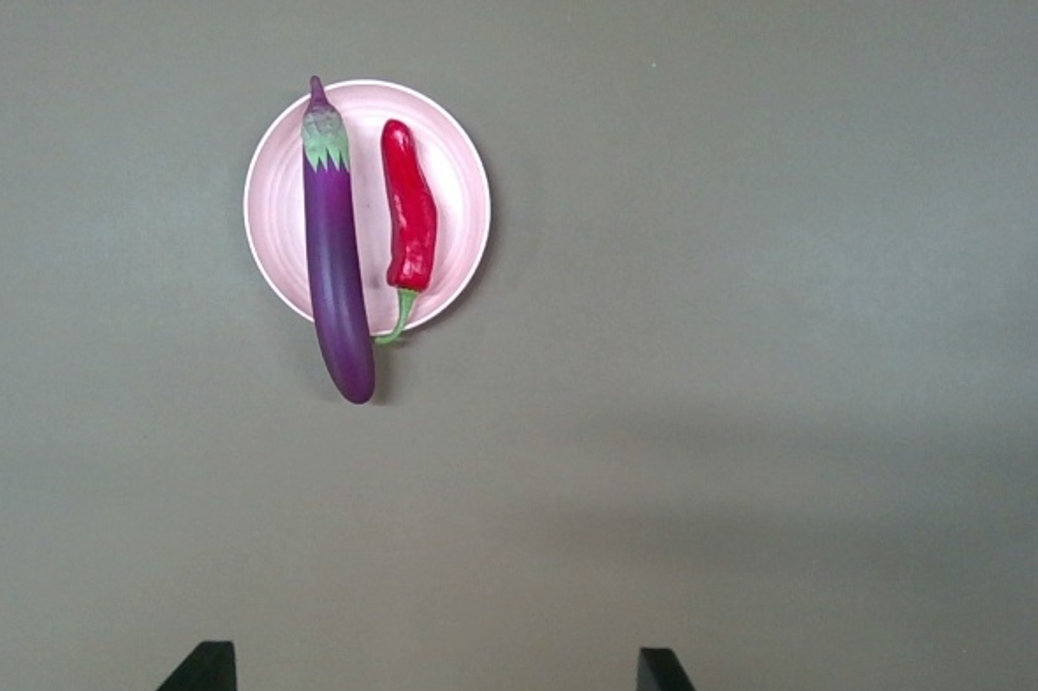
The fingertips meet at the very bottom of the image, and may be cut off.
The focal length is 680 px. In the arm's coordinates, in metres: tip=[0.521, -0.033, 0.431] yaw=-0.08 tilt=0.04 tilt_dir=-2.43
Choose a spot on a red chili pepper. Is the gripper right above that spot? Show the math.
Red chili pepper: at (410, 197)
Spot straight below the gripper: (483, 442)
Gap right in the picture ≈ -0.052 m
Gap up in the picture ≈ 0.200 m
Picture right, in the arm's axes = (cos(yaw), sin(yaw)) = (cos(-0.08), sin(-0.08)) = (0.997, -0.080)
Picture up, in the arm's axes = (-sin(yaw), cos(yaw)) = (0.080, 0.997)
Move = gap right × picture right + gap up × picture up = -0.052 × (0.997, -0.080) + 0.200 × (0.080, 0.997) = (-0.036, 0.204) m
New position = tip + move = (0.521, -0.033) + (-0.036, 0.204) = (0.485, 0.171) m
Length of the move = √((-0.036)² + 0.204²) = 0.207 m
Lined up (within 0.02 m)? 0.207 ≥ 0.02, so no
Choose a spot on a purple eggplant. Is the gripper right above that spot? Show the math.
Purple eggplant: at (328, 201)
Spot straight below the gripper: (483, 442)
Gap right in the picture ≈ -0.112 m
Gap up in the picture ≈ 0.194 m
Picture right, in the arm's axes = (cos(yaw), sin(yaw)) = (cos(-0.08), sin(-0.08)) = (0.997, -0.080)
Picture up, in the arm's axes = (-sin(yaw), cos(yaw)) = (0.080, 0.997)
Move = gap right × picture right + gap up × picture up = -0.112 × (0.997, -0.080) + 0.194 × (0.080, 0.997) = (-0.096, 0.202) m
New position = tip + move = (0.521, -0.033) + (-0.096, 0.202) = (0.425, 0.169) m
Length of the move = √((-0.096)² + 0.202²) = 0.224 m
Lined up (within 0.02 m)? 0.224 ≥ 0.02, so no
